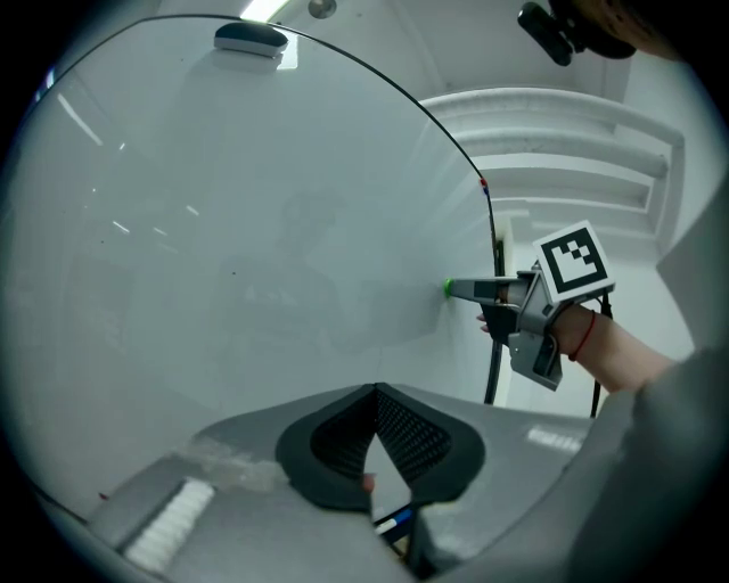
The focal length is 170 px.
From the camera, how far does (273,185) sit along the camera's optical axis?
0.13 meters

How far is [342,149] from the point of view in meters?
0.17

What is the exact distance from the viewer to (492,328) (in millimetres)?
204

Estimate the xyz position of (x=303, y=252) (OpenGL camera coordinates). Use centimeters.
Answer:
(-5.6, 3.6, -14.2)

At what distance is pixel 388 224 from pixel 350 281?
3.57 inches

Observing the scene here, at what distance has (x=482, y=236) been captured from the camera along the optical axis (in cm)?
38.1

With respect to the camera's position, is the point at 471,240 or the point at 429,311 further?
the point at 471,240

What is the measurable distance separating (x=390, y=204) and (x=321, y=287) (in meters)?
0.14

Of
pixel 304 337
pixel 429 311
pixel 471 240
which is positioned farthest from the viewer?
pixel 471 240

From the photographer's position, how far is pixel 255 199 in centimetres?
11.9

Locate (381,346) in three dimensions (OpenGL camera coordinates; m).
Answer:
(0.014, -0.058, -0.180)

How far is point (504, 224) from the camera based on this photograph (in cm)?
72.6

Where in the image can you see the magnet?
(447, 287)

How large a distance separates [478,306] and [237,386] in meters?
0.41

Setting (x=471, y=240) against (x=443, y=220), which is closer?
(x=443, y=220)

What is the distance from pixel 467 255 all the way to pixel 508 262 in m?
0.69

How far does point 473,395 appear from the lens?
1.026 feet

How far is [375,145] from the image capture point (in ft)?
0.65
